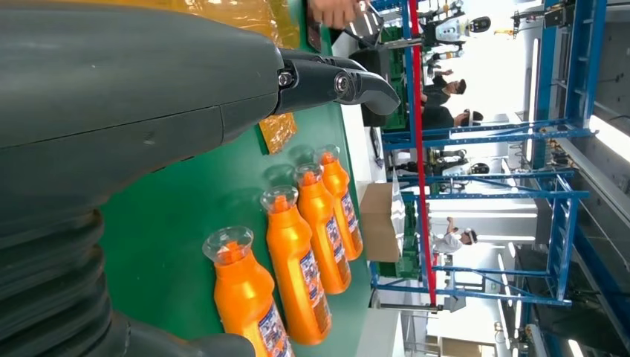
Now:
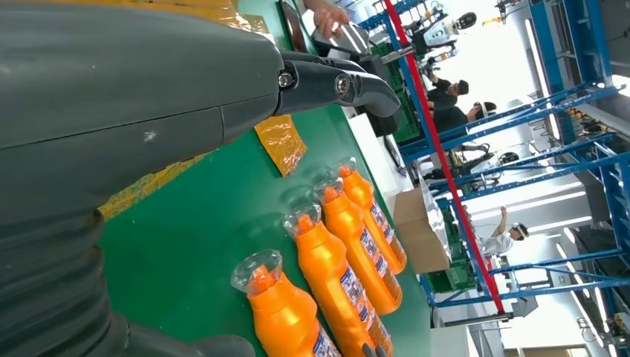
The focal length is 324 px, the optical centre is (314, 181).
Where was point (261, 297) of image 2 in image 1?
[226, 268]
